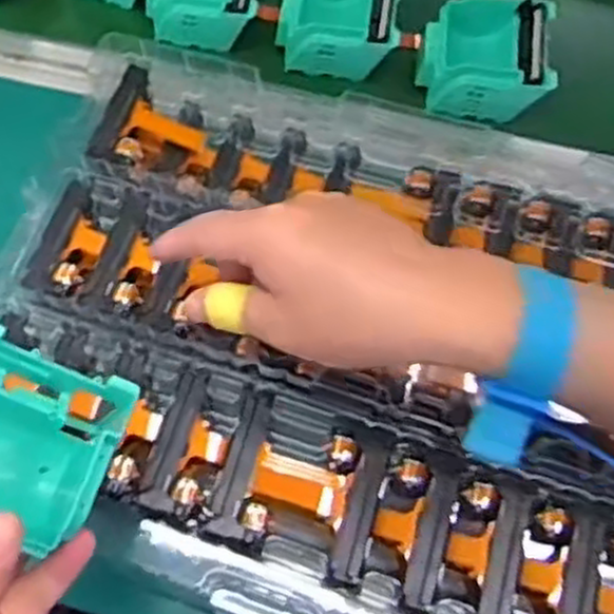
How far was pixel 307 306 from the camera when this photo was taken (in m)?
0.332

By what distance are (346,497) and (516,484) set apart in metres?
0.079

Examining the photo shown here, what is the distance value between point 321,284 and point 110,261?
6.09 inches

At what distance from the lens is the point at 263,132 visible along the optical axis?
0.491m

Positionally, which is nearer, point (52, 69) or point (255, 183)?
point (255, 183)

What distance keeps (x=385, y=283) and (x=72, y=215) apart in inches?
7.96

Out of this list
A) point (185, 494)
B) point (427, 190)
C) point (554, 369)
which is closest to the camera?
point (554, 369)

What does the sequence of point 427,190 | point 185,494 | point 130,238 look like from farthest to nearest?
point 427,190 > point 130,238 > point 185,494

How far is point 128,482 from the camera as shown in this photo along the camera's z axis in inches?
15.25

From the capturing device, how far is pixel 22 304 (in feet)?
1.384

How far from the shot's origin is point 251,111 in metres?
0.493

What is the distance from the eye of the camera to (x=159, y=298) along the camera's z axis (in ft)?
1.403

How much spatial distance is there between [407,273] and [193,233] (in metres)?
0.100

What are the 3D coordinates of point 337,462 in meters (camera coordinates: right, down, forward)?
(0.013, 0.072, 0.401)

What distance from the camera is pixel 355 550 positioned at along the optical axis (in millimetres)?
386

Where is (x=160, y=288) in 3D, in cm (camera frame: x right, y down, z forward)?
(-7.7, -1.0, 43.0)

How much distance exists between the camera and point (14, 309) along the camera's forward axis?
42.0 cm

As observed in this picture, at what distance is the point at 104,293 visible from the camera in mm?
429

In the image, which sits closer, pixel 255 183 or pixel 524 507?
pixel 524 507

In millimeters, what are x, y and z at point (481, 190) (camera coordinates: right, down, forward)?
(99, -67, 484)

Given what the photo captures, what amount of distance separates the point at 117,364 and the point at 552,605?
0.739 ft

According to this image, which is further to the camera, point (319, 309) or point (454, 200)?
point (454, 200)

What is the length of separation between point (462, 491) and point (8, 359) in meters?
0.213
